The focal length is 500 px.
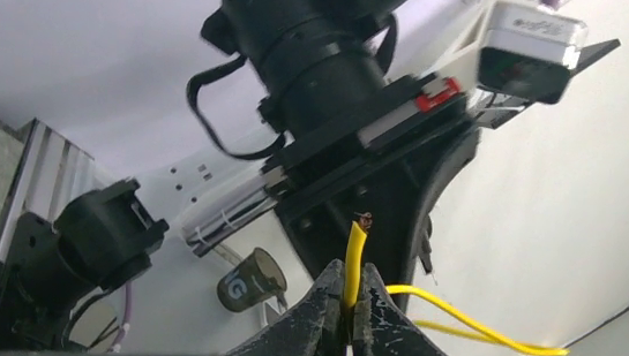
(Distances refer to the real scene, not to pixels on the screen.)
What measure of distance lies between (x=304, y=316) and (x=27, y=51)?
704mm

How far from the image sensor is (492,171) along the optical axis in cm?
128.2

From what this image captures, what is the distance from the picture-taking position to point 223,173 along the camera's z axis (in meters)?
0.509

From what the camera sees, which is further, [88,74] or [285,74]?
[88,74]

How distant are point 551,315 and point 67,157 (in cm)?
182.7

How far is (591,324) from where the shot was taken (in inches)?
81.02

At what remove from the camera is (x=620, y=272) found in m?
1.828

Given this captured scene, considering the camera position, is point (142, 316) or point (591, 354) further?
point (591, 354)

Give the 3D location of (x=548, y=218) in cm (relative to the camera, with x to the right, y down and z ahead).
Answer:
(73.2, 12.5, 147.7)

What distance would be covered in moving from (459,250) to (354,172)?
1322 mm

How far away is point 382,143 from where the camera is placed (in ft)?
0.703

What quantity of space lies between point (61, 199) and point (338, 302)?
25.27 inches

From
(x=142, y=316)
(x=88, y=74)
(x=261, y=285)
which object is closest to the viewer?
(x=142, y=316)

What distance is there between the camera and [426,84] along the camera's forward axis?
215 millimetres

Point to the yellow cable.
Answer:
[352,263]

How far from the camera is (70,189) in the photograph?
0.692 m

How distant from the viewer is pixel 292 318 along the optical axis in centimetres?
9.6

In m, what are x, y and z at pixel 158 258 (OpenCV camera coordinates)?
(-0.229, 0.121, 0.765)
